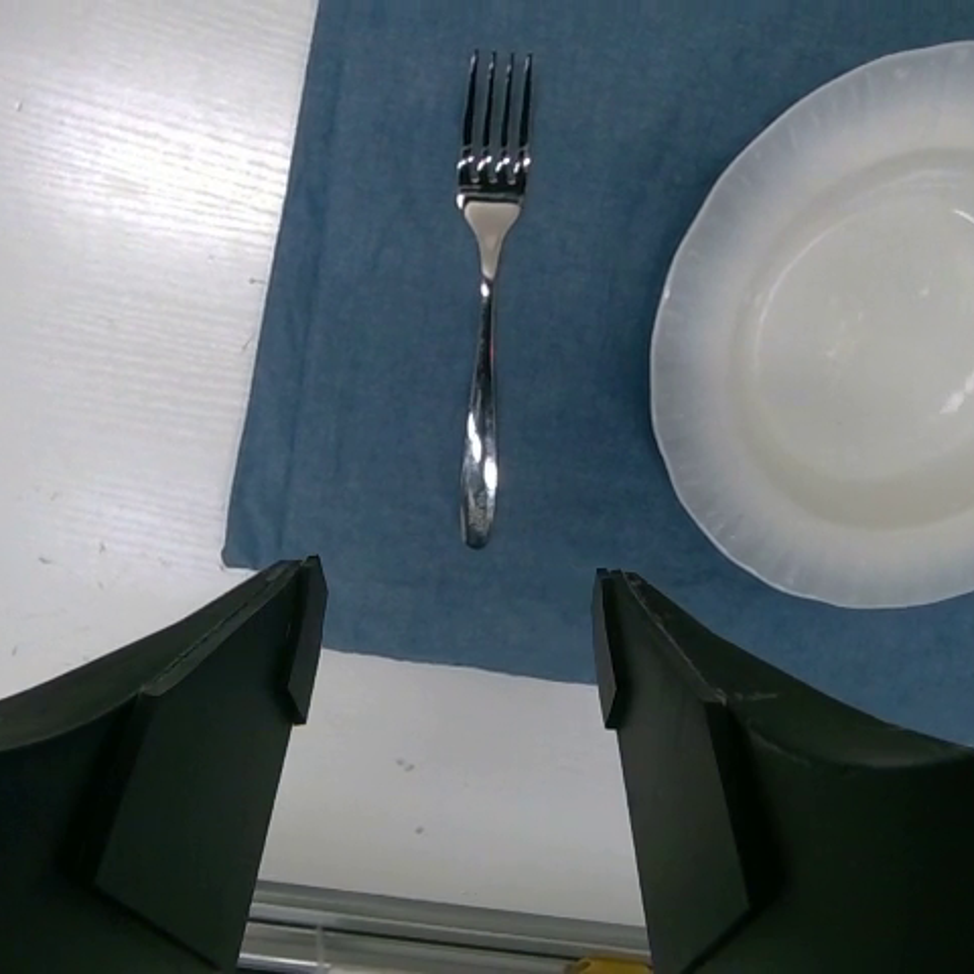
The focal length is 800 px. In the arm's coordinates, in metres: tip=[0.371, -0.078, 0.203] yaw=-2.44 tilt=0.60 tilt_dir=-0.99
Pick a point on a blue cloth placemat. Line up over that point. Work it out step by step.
Blue cloth placemat: pixel (654, 92)
Where the gripper would land: (436, 405)
Error right in the image ≈ 0.082 m
Error up in the image ≈ 0.118 m
Image right, in the arm's axes = (cos(yaw), sin(yaw)) = (cos(-2.44), sin(-2.44)) = (-0.764, -0.645)
Image up, in the arm's axes = (-sin(yaw), cos(yaw)) = (0.645, -0.764)
Move = error right × image right + error up × image up = 0.082 × (-0.764, -0.645) + 0.118 × (0.645, -0.764) = (0.013, -0.143) m
Goal = tip + move = (0.371, -0.078) + (0.013, -0.143) = (0.384, -0.221) m
Distance to move = √(0.013² + (-0.143)²) = 0.144 m
Lined up already (within 0.02 m)? 0.144 ≥ 0.02, so no
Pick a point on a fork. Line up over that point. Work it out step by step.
Fork: pixel (492, 163)
Where the gripper would land: (436, 405)
Error right in the image ≈ 0.022 m
Error up in the image ≈ 0.093 m
Image right, in the arm's axes = (cos(yaw), sin(yaw)) = (cos(-2.44), sin(-2.44)) = (-0.764, -0.645)
Image up, in the arm's axes = (-sin(yaw), cos(yaw)) = (0.645, -0.764)
Move = error right × image right + error up × image up = 0.022 × (-0.764, -0.645) + 0.093 × (0.645, -0.764) = (0.043, -0.085) m
Goal = tip + move = (0.371, -0.078) + (0.043, -0.085) = (0.414, -0.163) m
Distance to move = √(0.043² + (-0.085)²) = 0.095 m
Lined up already (within 0.02 m)? 0.095 ≥ 0.02, so no
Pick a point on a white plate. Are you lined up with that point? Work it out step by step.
White plate: pixel (893, 339)
Where the gripper would land: (436, 405)
Error right in the image ≈ 0.187 m
Error up in the image ≈ 0.028 m
Image right, in the arm's axes = (cos(yaw), sin(yaw)) = (cos(-2.44), sin(-2.44)) = (-0.764, -0.645)
Image up, in the arm's axes = (-sin(yaw), cos(yaw)) = (0.645, -0.764)
Move = error right × image right + error up × image up = 0.187 × (-0.764, -0.645) + 0.028 × (0.645, -0.764) = (-0.125, -0.142) m
Goal = tip + move = (0.371, -0.078) + (-0.125, -0.142) = (0.246, -0.220) m
Distance to move = √((-0.125)² + (-0.142)²) = 0.189 m
Lined up (within 0.02 m)? 0.189 ≥ 0.02, so no
